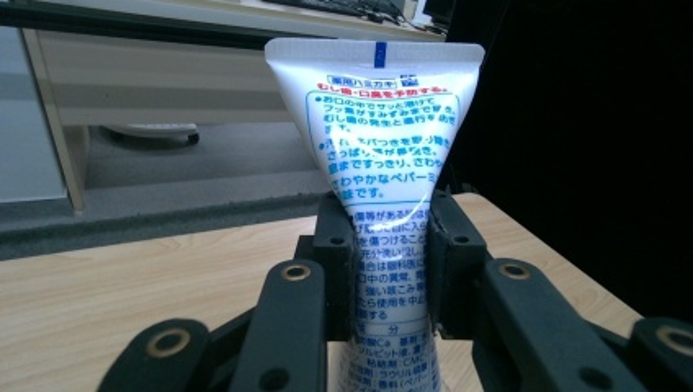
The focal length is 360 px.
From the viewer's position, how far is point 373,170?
0.298 feet

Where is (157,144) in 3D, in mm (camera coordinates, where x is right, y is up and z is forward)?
(-935, 256, 1746)

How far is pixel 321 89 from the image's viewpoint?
0.312ft

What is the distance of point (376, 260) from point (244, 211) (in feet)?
4.633

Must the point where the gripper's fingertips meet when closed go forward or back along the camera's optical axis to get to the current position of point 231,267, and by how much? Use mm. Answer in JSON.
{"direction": "forward", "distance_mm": 269}

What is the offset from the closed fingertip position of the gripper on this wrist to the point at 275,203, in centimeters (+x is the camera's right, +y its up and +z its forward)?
(-31.6, -2.3, 141.1)

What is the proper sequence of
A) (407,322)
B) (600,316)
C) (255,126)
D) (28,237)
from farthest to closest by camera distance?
(255,126) → (28,237) → (600,316) → (407,322)

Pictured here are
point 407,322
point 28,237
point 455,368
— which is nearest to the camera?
point 407,322

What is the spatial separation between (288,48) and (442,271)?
2.76 inches

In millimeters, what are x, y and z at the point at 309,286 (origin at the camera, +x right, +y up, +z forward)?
(-7, -17, 67)

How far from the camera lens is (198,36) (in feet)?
2.897

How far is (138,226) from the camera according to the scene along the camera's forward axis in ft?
4.114

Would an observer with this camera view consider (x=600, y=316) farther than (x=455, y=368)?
Yes

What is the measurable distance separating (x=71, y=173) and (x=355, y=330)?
145.5 centimetres

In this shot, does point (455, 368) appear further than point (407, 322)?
Yes

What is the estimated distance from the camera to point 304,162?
1884 mm

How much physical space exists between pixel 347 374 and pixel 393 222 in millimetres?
41

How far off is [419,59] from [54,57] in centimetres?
132.0

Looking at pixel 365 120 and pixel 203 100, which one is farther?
pixel 203 100

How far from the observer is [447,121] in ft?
0.311

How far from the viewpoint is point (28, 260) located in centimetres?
33.9

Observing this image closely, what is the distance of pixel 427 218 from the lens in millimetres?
91

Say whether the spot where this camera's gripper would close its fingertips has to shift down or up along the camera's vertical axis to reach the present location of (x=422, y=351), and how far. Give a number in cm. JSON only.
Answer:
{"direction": "down", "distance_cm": 3.2}

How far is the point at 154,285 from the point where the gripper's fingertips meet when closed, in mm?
315

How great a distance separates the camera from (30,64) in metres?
1.002

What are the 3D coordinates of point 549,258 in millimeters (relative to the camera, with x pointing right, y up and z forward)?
(295, -91, 511)
